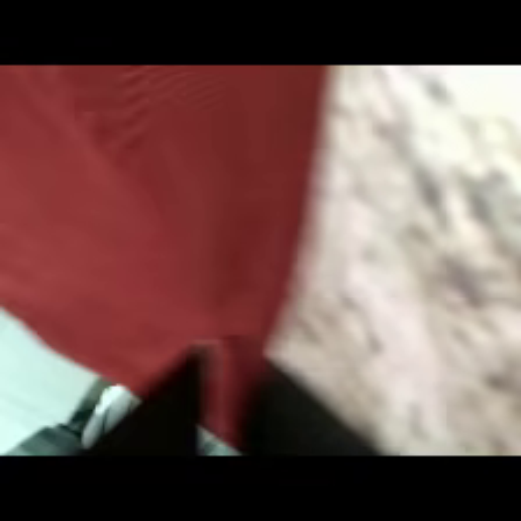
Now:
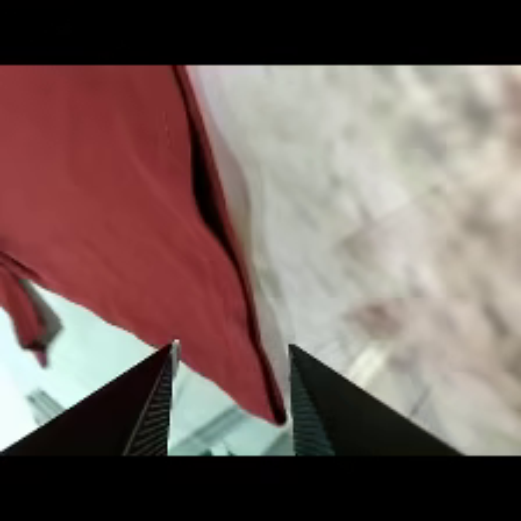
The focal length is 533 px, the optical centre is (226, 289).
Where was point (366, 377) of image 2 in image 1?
[469, 406]
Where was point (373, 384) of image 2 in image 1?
[480, 415]
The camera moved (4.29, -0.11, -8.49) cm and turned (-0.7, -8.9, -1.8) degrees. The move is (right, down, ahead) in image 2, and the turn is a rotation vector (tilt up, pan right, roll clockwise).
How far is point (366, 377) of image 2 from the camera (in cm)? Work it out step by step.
In image 1: (469, 406)
Lens distortion: small
With the camera's turn undone = (469, 406) rotated by (0.7, 8.9, 1.8) degrees = (572, 419)
Disparity in x = 572 - 366 = 206 px
Pixels from centre = 572 - 226 = 346 px
Depth = (focal length · move right - pixels from centre · move ahead) / disparity = (533 · 4.29 - 346 · (-8.49)) / 206 = (2286.57 - (-2937.54)) / 206 = 5224.11 / 206 = 25.4 cm
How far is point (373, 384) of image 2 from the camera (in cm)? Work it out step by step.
In image 1: (480, 415)
Lens distortion: small
With the camera's turn undone = (480, 415) rotated by (0.7, 8.9, 1.8) degrees = (585, 429)
Disparity in x = 585 - 373 = 212 px
Pixels from centre = 585 - 226 = 359 px
Depth = (focal length · move right - pixels from centre · move ahead) / disparity = (533 · 4.29 - 359 · (-8.49)) / 212 = (2286.57 - (-3047.91)) / 212 = 5334.48 / 212 = 25.2 cm
